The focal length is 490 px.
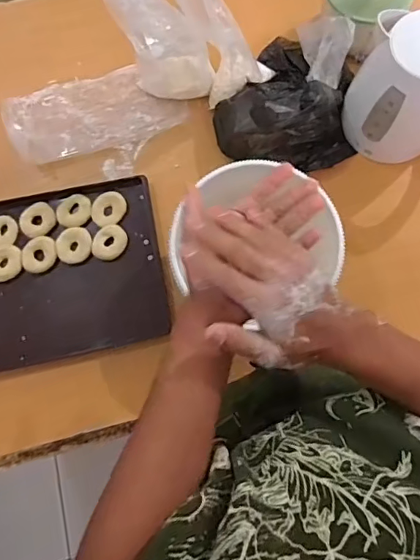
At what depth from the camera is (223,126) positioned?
0.71 metres

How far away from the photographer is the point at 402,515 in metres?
0.31

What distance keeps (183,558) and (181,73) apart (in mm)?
605

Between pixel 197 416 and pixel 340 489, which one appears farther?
pixel 197 416

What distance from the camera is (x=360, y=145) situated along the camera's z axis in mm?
719

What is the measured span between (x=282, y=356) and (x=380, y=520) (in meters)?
0.14

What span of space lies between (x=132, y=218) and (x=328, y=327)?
1.345 feet

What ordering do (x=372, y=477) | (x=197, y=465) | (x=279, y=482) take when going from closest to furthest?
(x=372, y=477) → (x=279, y=482) → (x=197, y=465)

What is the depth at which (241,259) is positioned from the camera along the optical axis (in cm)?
41.8

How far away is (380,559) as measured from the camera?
0.972ft

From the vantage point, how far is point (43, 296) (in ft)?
2.45

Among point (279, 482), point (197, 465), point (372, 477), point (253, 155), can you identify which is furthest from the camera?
point (253, 155)

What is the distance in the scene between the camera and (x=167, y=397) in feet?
1.42

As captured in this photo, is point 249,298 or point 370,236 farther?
point 370,236

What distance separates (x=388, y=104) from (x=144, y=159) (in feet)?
1.21

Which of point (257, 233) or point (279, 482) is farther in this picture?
point (257, 233)

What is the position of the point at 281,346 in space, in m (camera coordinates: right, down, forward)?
(0.061, 0.051, 0.416)

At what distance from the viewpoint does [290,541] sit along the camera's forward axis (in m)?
0.33

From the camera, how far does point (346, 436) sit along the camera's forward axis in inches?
16.09

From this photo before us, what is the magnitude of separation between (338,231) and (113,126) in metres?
0.41

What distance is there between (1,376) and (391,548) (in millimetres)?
602

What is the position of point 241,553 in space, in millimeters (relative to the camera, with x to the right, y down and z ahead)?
(21, 152, 310)

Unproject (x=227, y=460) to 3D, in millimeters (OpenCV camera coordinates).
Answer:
(18, 144, 437)
